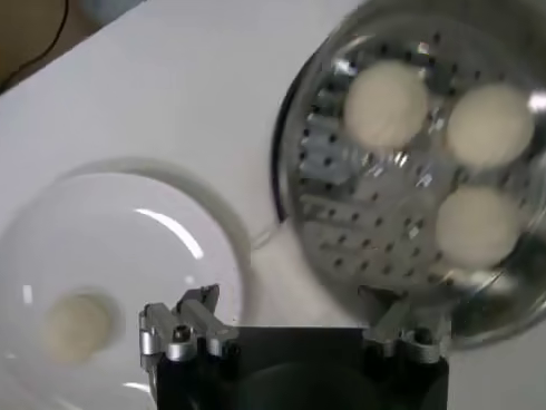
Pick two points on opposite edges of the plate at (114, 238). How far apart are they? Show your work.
Physical span ≈ 32.4 cm
Edges: (15, 377), (195, 202)
Span in pixels = sqrt((195 - 15)^2 + (377 - 202)^2) = 251 px
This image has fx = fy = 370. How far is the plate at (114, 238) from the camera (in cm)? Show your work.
Distance from the camera = focal length * physical span / span in pixels = 370 * 32.4 / 251 = 47.8 cm
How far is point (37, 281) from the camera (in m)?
0.462
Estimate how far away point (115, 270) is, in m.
0.474
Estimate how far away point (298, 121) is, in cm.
33.4
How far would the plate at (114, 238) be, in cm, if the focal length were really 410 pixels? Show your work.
Distance from the camera = focal length * physical span / span in pixels = 410 * 32.4 / 251 = 52.9 cm
